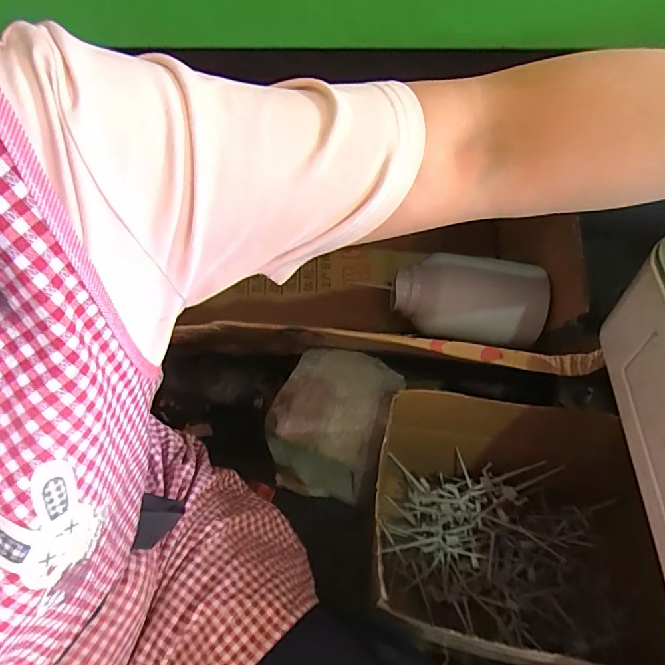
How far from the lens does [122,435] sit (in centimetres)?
27.6

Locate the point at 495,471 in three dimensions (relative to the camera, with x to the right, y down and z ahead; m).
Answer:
(0.271, 0.231, 0.784)

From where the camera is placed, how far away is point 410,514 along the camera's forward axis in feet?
2.641

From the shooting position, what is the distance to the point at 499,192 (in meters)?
0.268

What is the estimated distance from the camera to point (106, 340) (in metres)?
0.233

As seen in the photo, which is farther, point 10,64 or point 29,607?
point 29,607

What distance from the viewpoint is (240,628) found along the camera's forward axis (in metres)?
0.393

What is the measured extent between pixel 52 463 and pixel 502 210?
0.276 m

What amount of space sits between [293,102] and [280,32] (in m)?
0.193

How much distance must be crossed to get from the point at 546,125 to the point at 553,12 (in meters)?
0.231

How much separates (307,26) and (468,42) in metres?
0.123

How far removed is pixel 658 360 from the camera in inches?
15.14

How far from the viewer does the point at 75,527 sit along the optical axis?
0.238 metres

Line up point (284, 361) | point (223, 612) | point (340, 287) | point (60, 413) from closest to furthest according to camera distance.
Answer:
point (60, 413) → point (223, 612) → point (340, 287) → point (284, 361)

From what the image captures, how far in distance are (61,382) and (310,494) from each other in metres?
0.749

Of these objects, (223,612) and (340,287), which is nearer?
(223,612)

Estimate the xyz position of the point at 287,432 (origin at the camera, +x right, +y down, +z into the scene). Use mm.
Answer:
(-73, 162, 761)

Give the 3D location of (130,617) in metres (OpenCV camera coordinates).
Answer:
(-0.160, 0.226, 0.372)

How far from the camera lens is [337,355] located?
0.826m

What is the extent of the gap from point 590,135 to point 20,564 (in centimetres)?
34.6

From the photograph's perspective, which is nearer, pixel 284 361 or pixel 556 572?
pixel 556 572

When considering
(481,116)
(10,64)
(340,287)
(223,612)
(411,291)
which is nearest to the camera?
(10,64)

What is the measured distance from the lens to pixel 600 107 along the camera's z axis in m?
0.232
